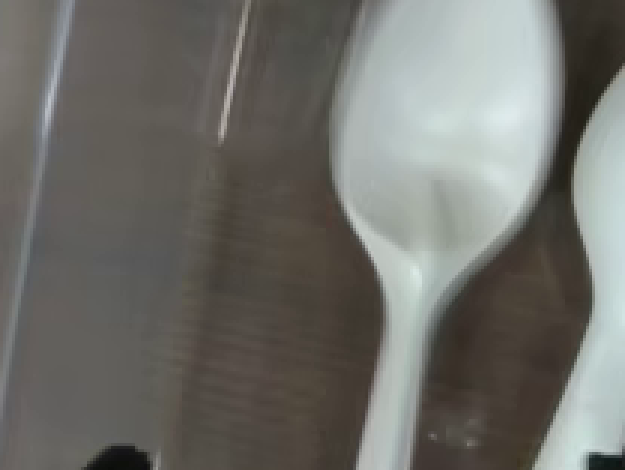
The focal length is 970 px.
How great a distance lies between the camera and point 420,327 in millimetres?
188

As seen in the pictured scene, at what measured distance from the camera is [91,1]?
19.9 centimetres

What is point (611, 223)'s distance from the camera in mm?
177

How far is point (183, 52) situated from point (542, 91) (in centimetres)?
7.2

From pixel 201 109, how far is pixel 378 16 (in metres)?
0.041

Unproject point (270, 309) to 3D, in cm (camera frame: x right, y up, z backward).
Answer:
(-0.8, -1.5, -19.9)

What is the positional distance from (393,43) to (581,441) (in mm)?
83

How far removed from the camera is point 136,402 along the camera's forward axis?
0.208 metres

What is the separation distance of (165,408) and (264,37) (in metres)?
0.079

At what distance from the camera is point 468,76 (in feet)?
0.584

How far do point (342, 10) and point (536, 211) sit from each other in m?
0.054

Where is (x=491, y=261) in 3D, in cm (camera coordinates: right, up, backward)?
(3.5, -0.5, -18.7)

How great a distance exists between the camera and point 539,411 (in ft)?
0.623

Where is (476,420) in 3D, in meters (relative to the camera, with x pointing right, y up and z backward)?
(0.033, -0.036, -0.193)

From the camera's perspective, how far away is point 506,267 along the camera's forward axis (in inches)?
7.39

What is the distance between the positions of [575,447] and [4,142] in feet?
0.429

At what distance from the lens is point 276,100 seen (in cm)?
19.3

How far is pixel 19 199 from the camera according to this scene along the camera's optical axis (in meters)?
0.208
